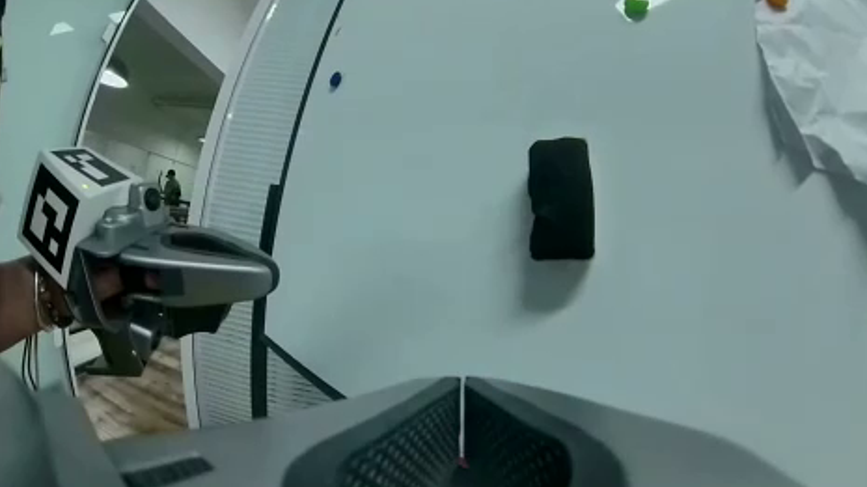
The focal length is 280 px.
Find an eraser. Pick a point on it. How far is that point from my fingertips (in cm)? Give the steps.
Where the fingertips would meet: pixel (441, 370), depth ≈ 10.7 cm
Eraser: pixel (562, 198), depth ≈ 22.5 cm
Ahead = object depth − fingertip depth = 22.5 − 10.7 = 11.8 cm
Right of the fingertips ≈ 9.3 cm
Down from the fingertips ≈ -8.7 cm
Straight-line distance = √(ahead² + right² + down²) = √(11.8² + 9.3² + (-8.7)²) = 17.4 cm
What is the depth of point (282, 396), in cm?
72.3
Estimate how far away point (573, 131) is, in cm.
26.3
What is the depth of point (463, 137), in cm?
32.3
